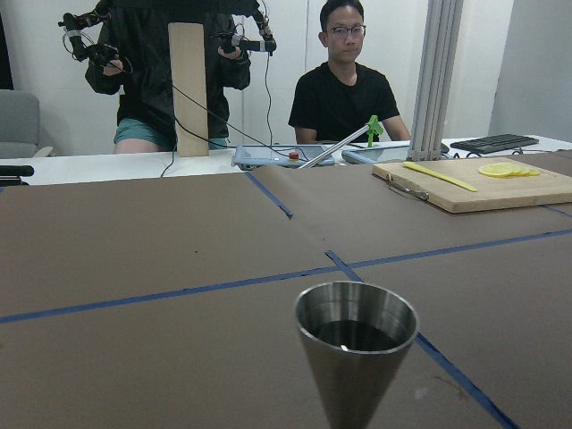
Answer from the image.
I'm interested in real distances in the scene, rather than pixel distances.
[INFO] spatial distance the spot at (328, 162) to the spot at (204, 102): 44 centimeters
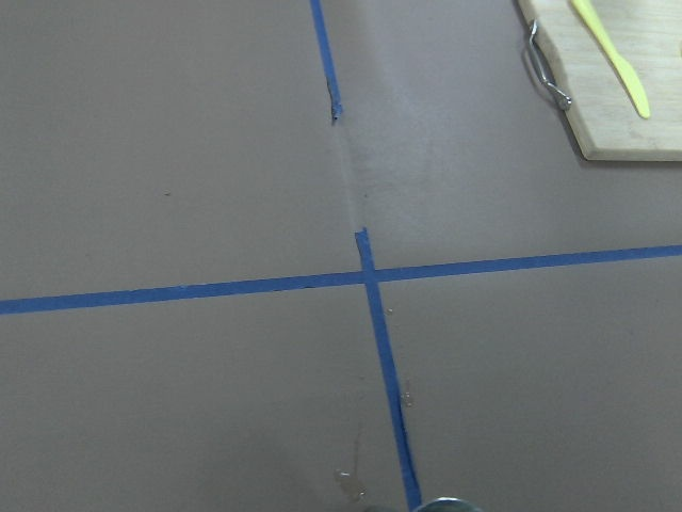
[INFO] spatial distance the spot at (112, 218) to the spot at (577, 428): 36 centimeters
